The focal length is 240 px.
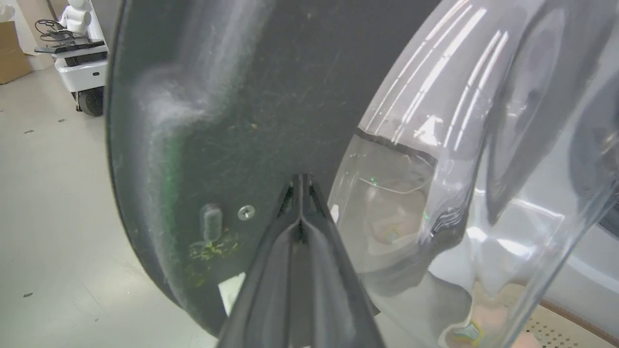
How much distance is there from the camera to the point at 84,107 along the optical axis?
0.631 m

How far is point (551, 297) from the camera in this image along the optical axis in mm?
407

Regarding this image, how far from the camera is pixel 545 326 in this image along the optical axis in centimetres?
41.8

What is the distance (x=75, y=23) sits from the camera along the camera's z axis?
1.796ft
